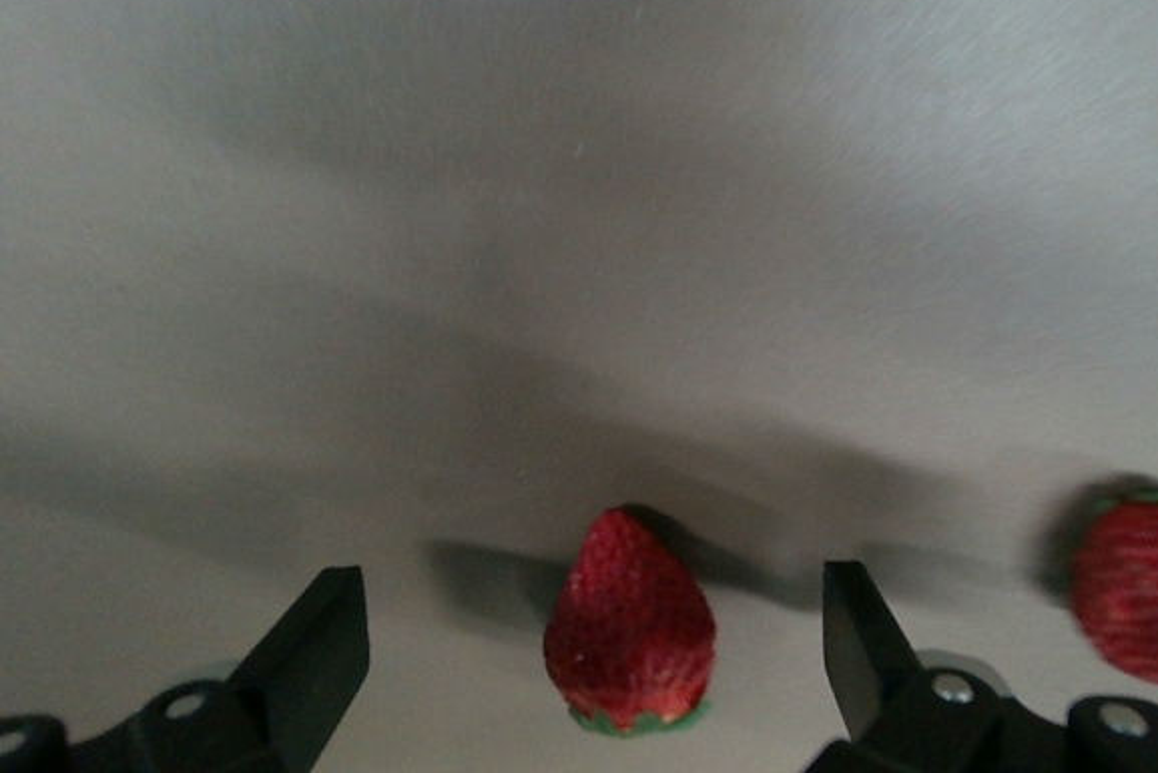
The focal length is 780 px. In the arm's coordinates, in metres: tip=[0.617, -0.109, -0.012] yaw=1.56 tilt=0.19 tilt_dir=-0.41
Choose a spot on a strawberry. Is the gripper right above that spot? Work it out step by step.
Strawberry: pixel (631, 627)
Going straight down, the gripper lands at: (596, 577)
Gap right in the image ≈ 0.010 m
Gap up in the image ≈ 0.009 m (as if seen from straight overhead; perspective puts the point's pixel below the landing spot)
Image right, in the arm's axes = (cos(yaw), sin(yaw)) = (cos(1.56), sin(1.56)) = (0.011, 1.000)
Image up, in the arm's axes = (-sin(yaw), cos(yaw)) = (-1.000, 0.011)
Move = gap right × image right + gap up × image up = 0.010 × (0.011, 1.000) + 0.009 × (-1.000, 0.011) = (-0.009, 0.010) m
Goal = tip + move = (0.617, -0.109) + (-0.009, 0.010) = (0.608, -0.099) m
Length of the move = √((-0.009)² + 0.010²) = 0.013 m
Lined up (within 0.02 m)? 0.013 < 0.02, so yes
